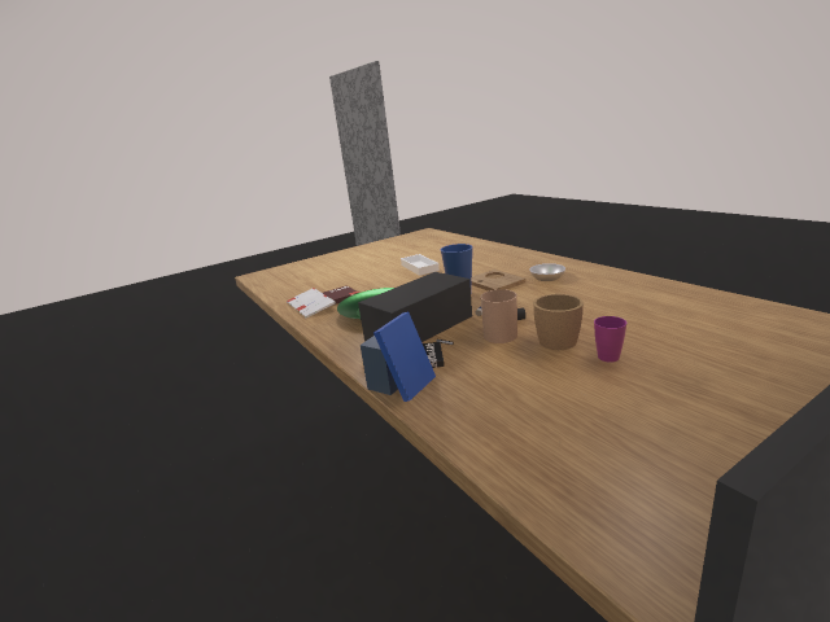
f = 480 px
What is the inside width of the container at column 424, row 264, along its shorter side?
about 5.3 cm
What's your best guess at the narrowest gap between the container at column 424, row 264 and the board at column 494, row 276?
about 12.9 cm
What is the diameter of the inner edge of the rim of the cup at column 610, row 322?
about 4.3 cm
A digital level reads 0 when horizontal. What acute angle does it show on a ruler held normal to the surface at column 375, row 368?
about 0 degrees
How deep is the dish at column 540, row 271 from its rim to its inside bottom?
about 1.8 cm
